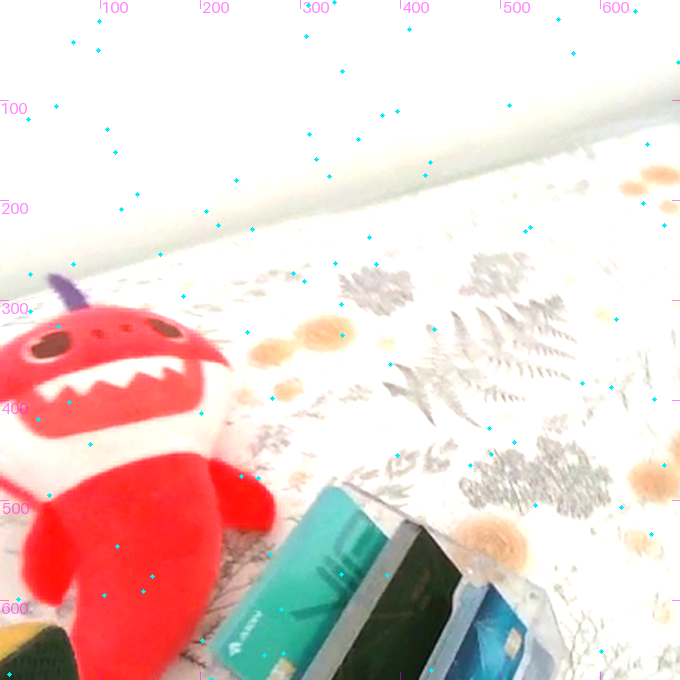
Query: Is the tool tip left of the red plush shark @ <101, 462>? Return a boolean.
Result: False
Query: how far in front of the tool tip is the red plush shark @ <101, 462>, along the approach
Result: 19.9cm
